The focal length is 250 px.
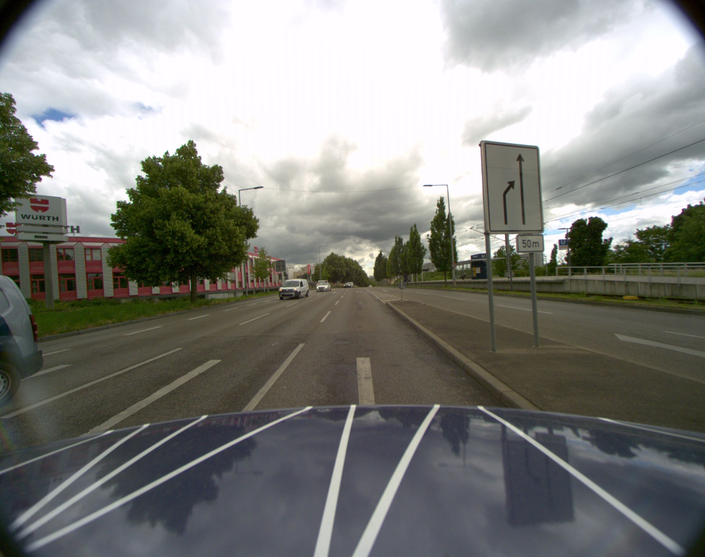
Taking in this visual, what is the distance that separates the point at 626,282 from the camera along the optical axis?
15330 mm

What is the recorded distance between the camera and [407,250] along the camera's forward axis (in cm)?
4439

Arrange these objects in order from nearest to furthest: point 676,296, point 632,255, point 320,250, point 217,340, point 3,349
point 3,349 → point 217,340 → point 676,296 → point 632,255 → point 320,250

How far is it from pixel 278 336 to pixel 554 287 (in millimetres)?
23062

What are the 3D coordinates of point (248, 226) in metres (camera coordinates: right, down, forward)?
(-8.88, -4.63, 20.82)

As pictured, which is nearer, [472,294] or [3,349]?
[3,349]

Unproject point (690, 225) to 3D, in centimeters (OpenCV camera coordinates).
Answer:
(3632, -597, 2668)

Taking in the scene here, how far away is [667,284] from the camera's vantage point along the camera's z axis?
13449 mm

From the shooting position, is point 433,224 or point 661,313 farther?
point 433,224

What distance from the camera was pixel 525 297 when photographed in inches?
574

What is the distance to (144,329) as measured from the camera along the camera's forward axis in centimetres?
985

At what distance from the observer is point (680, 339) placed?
18.2 ft

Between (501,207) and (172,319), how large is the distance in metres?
15.0

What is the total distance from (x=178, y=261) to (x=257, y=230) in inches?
271

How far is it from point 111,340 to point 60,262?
103 ft

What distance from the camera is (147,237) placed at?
1643 cm

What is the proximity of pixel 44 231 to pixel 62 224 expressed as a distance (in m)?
1.06

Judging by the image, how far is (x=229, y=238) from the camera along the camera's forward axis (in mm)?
17681

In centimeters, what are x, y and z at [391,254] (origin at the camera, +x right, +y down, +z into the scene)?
(856, -600, 5592)

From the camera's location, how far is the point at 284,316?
11248 millimetres

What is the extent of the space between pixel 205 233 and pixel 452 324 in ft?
57.5

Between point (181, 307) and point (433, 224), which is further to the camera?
point (433, 224)

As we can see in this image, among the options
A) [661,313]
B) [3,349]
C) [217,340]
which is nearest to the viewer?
[3,349]
